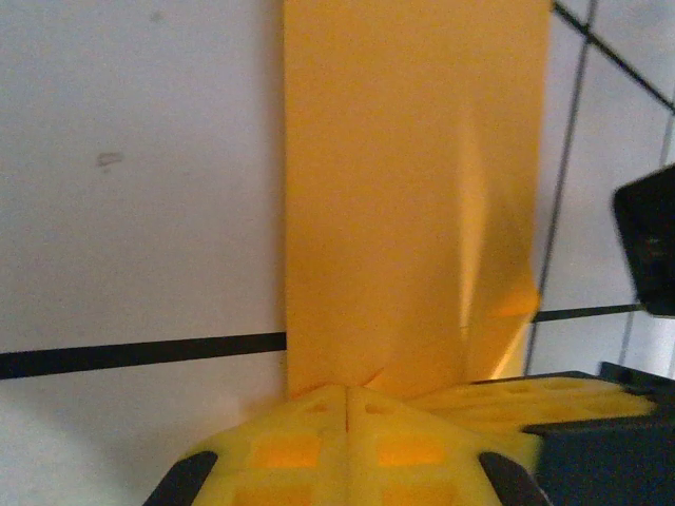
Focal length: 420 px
### Which of the two, pixel (503, 278) or pixel (265, 27), is further from the camera?
Pixel (503, 278) lies farther out.

### Please tell me the depth of pixel (78, 214) as seen from the camera.
Roughly 62 mm.

### From the camera's point of view, is pixel (336, 238) or pixel (621, 117) farther away?
Pixel (621, 117), I'd say.

### I want to know how far pixel (323, 228) is from the camera.
Approximately 88 mm.

